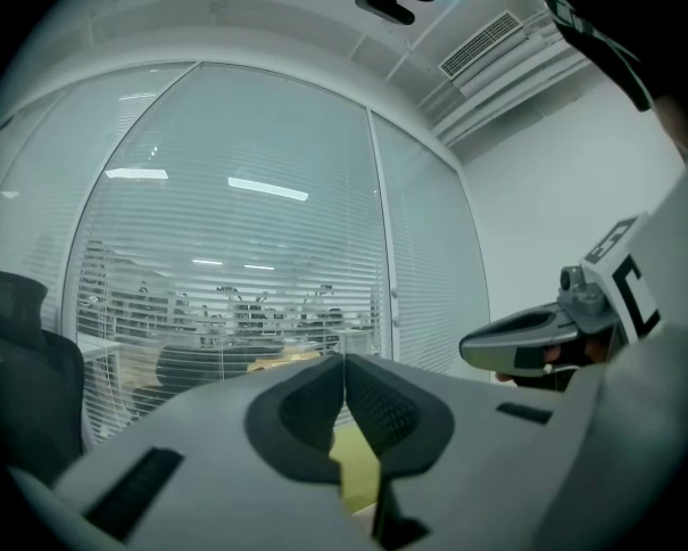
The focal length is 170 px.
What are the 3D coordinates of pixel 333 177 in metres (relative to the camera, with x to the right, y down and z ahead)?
(-0.038, -0.369, 0.588)

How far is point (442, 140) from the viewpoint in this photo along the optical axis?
1.28 meters

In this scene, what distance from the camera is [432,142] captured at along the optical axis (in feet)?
3.78

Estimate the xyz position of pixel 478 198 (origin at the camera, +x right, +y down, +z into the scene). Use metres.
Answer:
(1.216, -0.689, 1.243)

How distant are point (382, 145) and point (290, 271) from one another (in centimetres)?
83.9

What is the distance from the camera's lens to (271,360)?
0.41m

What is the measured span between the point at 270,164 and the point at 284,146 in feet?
0.37

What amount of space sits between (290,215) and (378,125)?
85.9 centimetres

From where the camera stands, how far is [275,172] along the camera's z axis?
0.49 m

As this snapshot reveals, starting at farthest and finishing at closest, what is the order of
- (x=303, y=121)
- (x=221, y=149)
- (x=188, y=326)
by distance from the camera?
1. (x=303, y=121)
2. (x=221, y=149)
3. (x=188, y=326)

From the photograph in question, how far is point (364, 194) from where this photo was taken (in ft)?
2.10

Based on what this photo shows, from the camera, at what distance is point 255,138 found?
464 mm

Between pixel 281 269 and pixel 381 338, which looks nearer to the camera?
pixel 281 269

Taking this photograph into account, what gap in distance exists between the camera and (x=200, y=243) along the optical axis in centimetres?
36.2

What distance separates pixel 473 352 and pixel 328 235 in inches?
19.24

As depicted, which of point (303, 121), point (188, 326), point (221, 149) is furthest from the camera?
point (303, 121)

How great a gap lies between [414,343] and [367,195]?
2.014ft

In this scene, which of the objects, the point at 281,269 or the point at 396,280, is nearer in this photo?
the point at 281,269

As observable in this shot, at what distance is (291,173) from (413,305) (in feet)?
2.16

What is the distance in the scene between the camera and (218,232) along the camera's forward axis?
0.39 m

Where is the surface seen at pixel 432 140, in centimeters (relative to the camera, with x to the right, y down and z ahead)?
(78.4, -118.1, 117.2)

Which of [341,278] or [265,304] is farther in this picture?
[341,278]

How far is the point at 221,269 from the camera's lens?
15.08 inches
